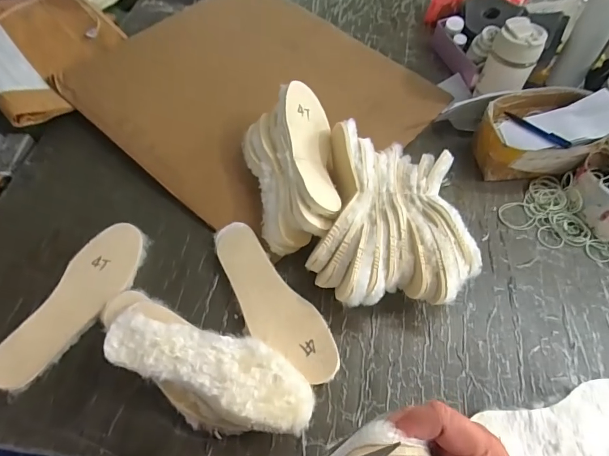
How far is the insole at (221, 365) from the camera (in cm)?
48.0
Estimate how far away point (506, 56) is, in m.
0.706
